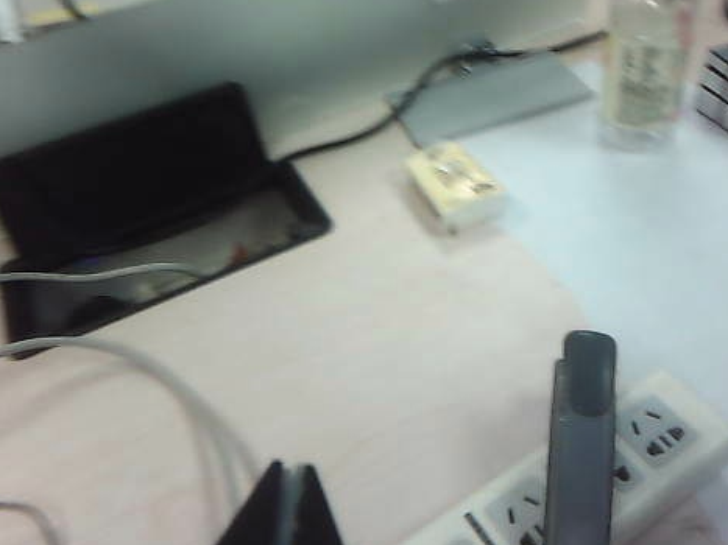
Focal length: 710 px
[INFO] lateral correction for the power strip at x=666, y=428 (mm; positive means right): 173
[INFO] fingertip plane to the power strip at x=666, y=428 (mm): 213
